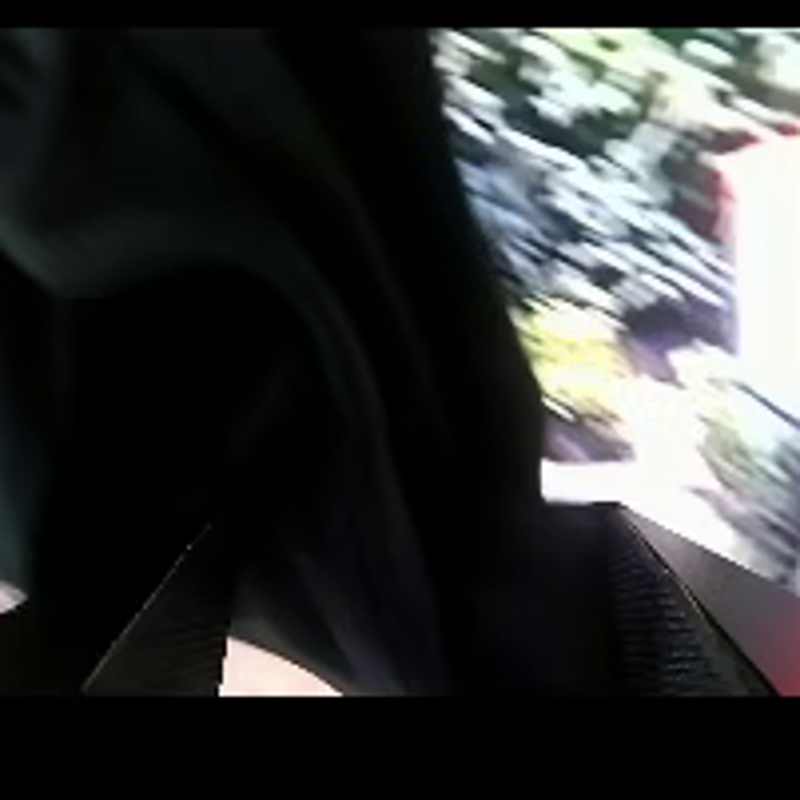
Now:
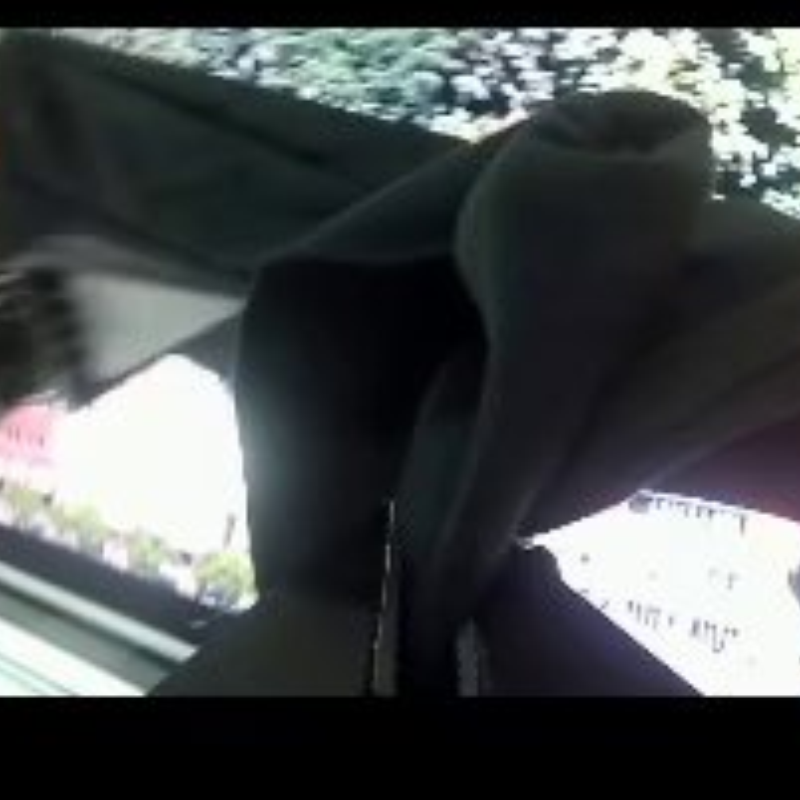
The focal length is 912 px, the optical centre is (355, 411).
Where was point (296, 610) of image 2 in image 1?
on the gripper
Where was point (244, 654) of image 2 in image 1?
on the gripper
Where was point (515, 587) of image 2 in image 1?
on the gripper
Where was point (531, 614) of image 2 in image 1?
on the gripper
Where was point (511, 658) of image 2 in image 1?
on the gripper
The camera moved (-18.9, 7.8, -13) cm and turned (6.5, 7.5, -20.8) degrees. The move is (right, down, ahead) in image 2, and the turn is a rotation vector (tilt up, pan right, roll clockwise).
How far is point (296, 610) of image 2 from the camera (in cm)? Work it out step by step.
Same point in image 1: it moves with the camera, so can't triangulate
Estimated depth ≈ 12.5 cm
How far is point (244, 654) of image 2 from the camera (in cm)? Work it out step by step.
Same point in image 1: it moves with the camera, so can't triangulate
Estimated depth ≈ 11.2 cm
